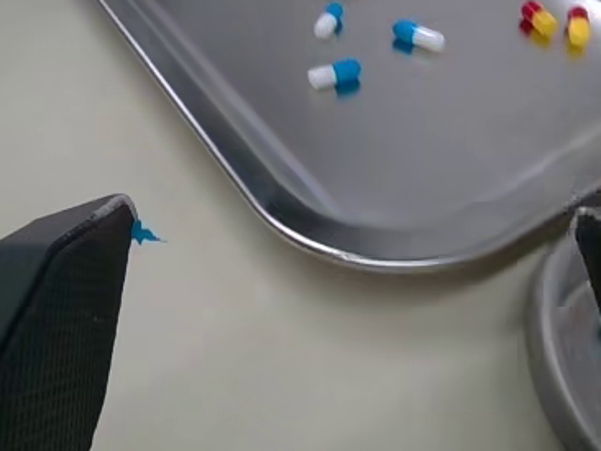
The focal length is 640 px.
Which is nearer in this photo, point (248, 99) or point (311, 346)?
point (311, 346)

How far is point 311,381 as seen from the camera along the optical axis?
165 mm

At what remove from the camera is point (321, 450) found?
0.502ft

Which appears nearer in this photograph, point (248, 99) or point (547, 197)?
point (547, 197)

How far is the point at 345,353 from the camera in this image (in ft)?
0.553

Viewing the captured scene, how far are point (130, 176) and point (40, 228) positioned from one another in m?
0.143

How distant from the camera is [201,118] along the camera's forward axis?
196mm

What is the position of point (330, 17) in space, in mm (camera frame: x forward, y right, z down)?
(260, 12, -86)

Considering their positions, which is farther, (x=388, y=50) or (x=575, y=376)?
(x=388, y=50)

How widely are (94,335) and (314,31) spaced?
0.206 m

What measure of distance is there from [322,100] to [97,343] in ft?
0.544

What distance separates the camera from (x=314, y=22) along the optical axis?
10.54 inches

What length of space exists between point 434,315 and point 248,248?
5.9 cm

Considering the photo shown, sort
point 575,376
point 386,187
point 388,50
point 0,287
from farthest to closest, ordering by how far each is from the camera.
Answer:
point 388,50, point 386,187, point 575,376, point 0,287

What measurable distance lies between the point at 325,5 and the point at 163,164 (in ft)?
0.358

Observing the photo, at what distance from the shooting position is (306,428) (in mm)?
157

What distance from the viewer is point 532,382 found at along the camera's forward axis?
0.152 m

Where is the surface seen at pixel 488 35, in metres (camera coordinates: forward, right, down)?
(0.253, 0.076, -0.077)

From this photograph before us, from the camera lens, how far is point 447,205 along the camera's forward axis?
7.70 inches

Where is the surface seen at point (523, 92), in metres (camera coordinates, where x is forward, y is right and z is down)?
(0.229, 0.081, -0.048)

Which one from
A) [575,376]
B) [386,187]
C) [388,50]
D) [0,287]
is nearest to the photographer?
[0,287]

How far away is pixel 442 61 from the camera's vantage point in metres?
0.245

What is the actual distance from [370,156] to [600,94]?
0.291ft
